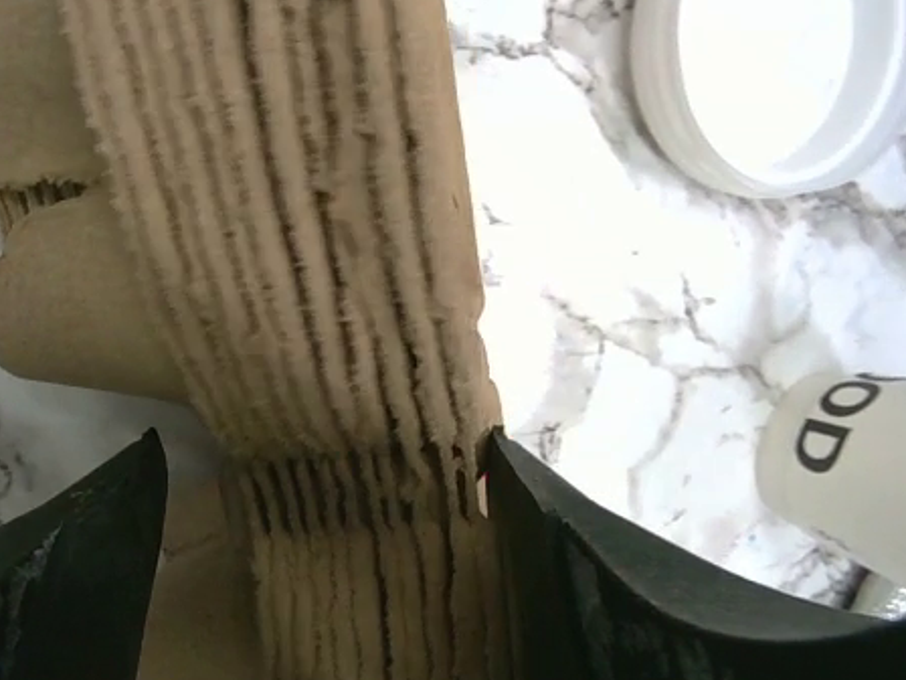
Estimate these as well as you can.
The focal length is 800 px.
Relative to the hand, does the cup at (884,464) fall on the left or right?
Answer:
right
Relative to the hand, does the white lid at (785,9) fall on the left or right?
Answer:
right
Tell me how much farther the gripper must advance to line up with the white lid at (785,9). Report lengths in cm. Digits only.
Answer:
14.4
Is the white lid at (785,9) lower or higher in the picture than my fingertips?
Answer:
higher
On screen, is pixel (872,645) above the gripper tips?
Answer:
no
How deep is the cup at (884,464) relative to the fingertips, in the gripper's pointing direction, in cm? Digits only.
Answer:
5.6
